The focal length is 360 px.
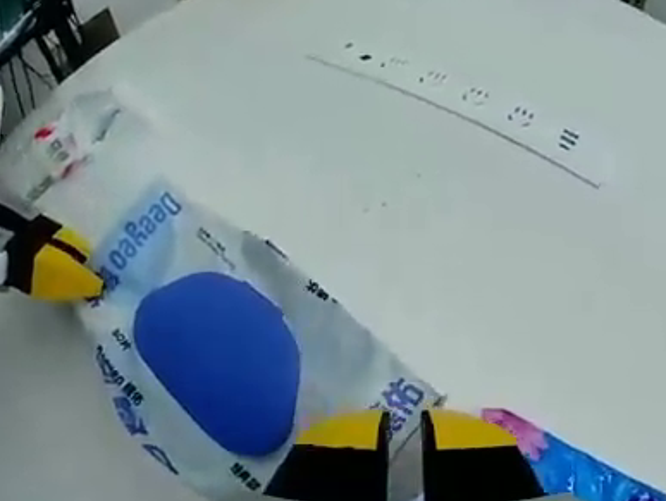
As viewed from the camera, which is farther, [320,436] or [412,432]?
[412,432]

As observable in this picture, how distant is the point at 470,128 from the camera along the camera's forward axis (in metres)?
0.25

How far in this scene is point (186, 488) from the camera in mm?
150

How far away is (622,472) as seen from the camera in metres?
0.11

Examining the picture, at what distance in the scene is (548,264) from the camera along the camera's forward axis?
18.3 centimetres

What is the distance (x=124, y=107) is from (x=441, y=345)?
0.40m

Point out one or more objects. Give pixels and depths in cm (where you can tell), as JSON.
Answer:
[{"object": "clear water bottle", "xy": [71, 138]}, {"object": "big blue disc", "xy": [215, 362], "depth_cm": 17.2}, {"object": "white power strip", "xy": [465, 104], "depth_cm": 26.2}]

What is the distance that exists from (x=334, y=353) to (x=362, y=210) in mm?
93

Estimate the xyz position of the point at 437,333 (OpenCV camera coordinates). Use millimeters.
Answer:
(52, 42, 175)

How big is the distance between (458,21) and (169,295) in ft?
1.34

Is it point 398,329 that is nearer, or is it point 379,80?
point 398,329

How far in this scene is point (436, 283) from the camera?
0.619 feet

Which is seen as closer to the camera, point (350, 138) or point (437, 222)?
point (437, 222)

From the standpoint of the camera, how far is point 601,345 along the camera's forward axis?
153 millimetres

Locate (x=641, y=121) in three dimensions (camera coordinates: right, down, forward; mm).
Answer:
(284, -125, 234)

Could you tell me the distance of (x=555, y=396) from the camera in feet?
0.48

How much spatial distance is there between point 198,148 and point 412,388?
0.24 meters

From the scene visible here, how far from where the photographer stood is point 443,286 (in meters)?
0.19
